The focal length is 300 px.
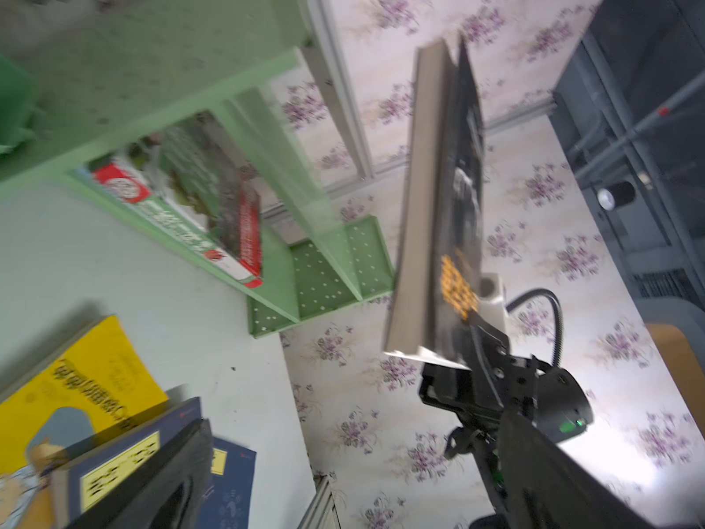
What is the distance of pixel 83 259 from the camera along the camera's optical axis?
14.99 inches

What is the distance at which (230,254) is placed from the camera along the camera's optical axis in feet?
1.329

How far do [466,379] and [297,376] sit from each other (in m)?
0.730

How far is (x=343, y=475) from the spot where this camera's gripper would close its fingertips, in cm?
91.5

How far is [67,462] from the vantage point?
11.47 inches

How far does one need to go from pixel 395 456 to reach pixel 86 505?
725 millimetres

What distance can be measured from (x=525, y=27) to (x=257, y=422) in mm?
941

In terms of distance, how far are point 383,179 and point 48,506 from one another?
2.857ft

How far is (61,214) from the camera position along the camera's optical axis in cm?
37.2

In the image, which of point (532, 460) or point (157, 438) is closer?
point (532, 460)

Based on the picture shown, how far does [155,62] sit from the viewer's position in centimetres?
25.9

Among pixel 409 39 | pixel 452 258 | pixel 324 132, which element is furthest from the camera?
pixel 324 132

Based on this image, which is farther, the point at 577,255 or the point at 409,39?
the point at 577,255

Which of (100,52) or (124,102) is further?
(100,52)

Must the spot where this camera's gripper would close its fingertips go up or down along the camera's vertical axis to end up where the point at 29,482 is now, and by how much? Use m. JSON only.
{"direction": "down", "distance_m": 0.126}

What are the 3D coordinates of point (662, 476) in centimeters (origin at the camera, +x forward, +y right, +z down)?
(70.2, 74.8, 47.7)

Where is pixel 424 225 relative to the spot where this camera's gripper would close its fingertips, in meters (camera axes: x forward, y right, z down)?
(0.078, 0.041, -0.071)

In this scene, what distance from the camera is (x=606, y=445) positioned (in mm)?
734

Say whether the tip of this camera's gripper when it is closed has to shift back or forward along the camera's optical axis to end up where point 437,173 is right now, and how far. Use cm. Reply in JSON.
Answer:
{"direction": "forward", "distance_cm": 8.7}

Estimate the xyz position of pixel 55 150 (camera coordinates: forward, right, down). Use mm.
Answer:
(246, -242, -87)

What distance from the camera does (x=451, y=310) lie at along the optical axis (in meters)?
0.189

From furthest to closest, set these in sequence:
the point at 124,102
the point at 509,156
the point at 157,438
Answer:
1. the point at 509,156
2. the point at 157,438
3. the point at 124,102

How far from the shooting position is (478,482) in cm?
78.6

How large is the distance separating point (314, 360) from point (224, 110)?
0.771m

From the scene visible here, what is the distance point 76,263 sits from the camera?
37.2cm

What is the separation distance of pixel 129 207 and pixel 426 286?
307mm

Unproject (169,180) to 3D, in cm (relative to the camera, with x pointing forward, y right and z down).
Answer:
(33.0, -20.0, -8.7)
